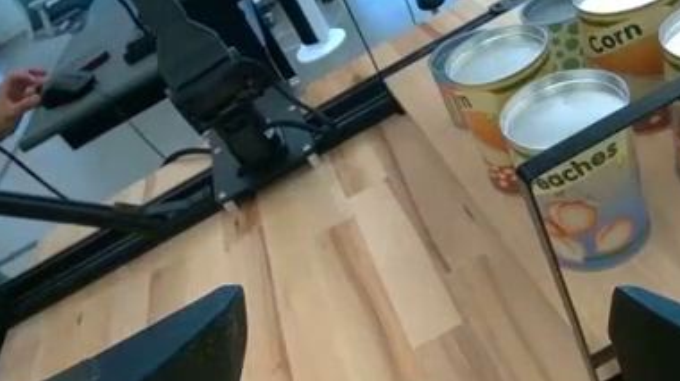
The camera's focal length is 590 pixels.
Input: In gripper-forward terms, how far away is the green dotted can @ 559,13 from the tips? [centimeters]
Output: approx. 35.8 centimeters
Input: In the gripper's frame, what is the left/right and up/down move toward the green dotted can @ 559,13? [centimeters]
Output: right 12.1 centimeters and up 4.0 centimeters
